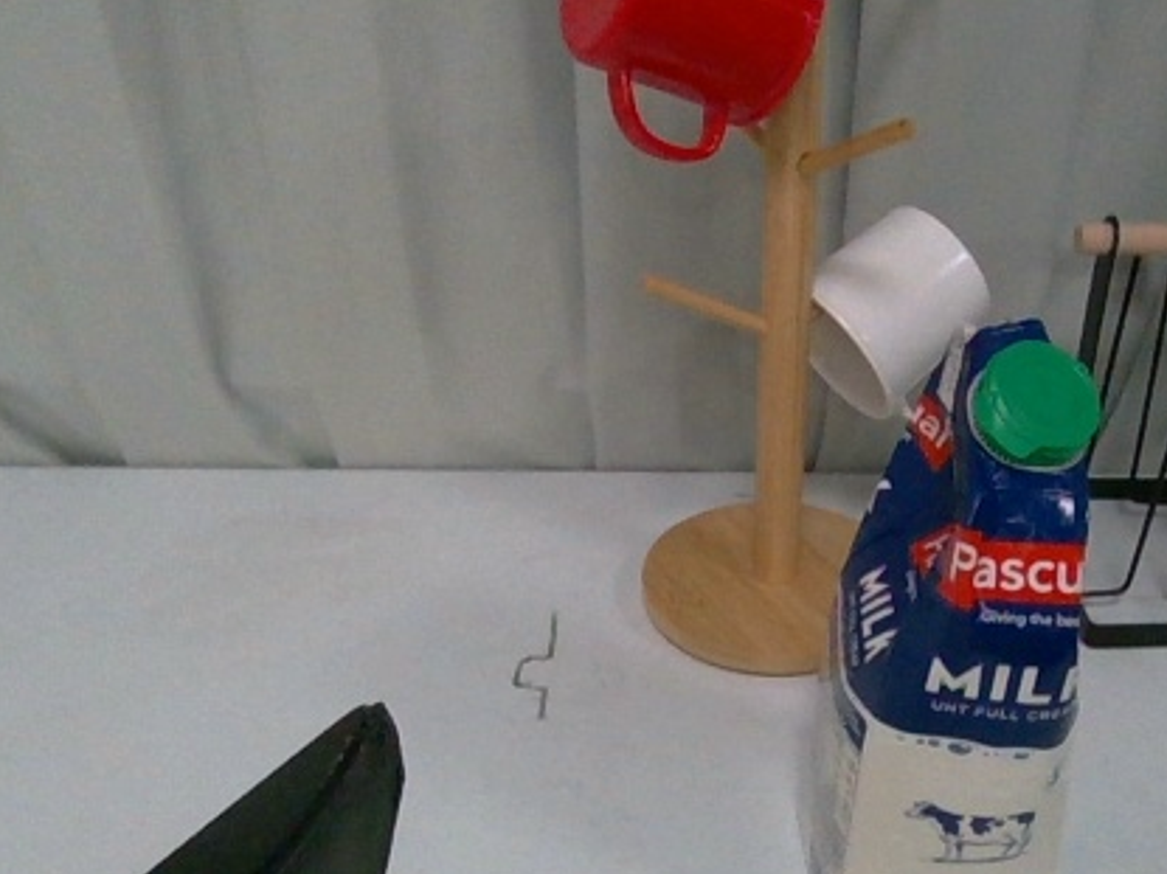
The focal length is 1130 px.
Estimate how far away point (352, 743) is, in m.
0.091
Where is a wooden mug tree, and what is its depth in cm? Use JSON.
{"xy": [740, 583], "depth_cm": 52.8}
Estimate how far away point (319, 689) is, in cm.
48.2
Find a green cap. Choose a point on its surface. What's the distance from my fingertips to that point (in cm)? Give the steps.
Where the fingertips would meet: pixel (834, 716), depth ≈ 10.2 cm
Green cap: pixel (1033, 392), depth ≈ 27.6 cm
Ahead = object depth - fingertip depth = 27.6 - 10.2 = 17.4 cm
Right of the fingertips ≈ 6.4 cm
Down from the fingertips ≈ -4.3 cm
Total distance = √(ahead² + right² + down²) = √(17.4² + 6.4² + (-4.3)²) = 19.0 cm
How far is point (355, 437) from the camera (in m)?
0.618
